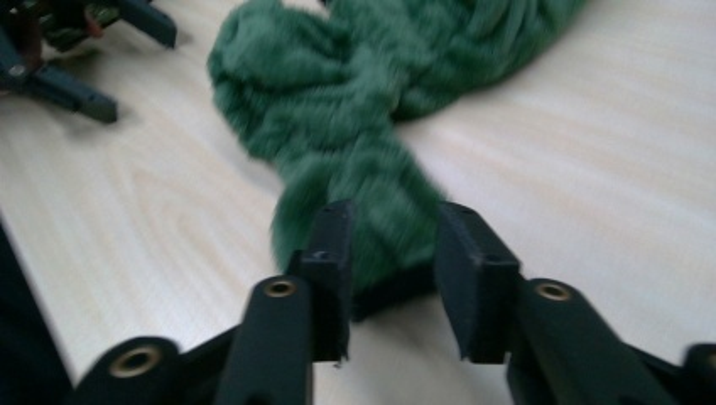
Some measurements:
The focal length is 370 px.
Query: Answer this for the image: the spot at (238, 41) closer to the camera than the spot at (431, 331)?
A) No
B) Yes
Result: A
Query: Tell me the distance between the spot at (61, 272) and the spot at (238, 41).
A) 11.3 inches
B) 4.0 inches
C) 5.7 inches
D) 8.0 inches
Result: C
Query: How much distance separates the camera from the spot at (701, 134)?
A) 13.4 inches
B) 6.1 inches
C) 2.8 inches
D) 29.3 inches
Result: B
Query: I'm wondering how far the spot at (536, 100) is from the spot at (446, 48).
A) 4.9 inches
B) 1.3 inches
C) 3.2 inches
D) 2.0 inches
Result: D
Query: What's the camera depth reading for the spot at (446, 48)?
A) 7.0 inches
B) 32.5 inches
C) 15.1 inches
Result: A
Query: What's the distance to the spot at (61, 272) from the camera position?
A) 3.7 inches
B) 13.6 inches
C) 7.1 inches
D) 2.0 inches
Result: C
